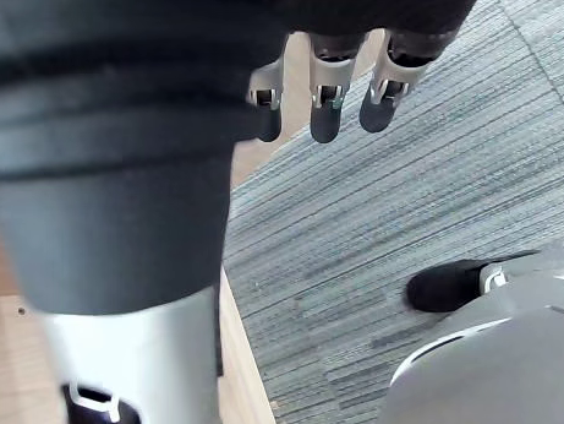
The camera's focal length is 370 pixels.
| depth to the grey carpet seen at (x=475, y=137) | 56.0 centimeters. |
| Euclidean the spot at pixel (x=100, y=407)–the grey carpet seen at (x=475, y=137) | 60.8 centimeters. |
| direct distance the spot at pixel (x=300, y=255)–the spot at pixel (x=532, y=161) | 36.7 centimeters. |
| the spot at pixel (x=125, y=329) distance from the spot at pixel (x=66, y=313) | 1.1 centimeters. |
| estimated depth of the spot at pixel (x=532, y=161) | 52.7 centimeters. |
